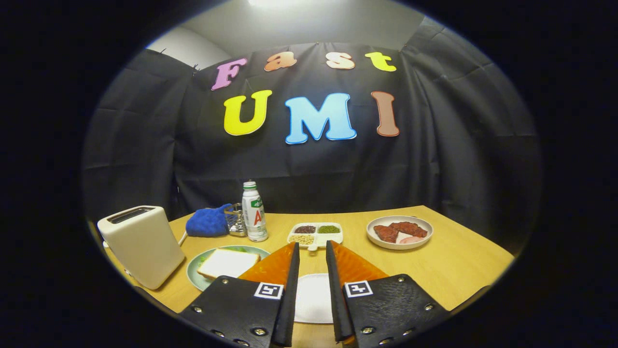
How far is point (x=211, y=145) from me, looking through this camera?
784 millimeters.
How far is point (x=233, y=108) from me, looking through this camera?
763 millimeters.
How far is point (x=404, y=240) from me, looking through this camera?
325 millimeters.
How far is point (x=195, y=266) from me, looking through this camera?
217 millimeters.
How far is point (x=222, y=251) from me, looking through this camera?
257 millimeters.
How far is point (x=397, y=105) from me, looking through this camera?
682 millimeters.
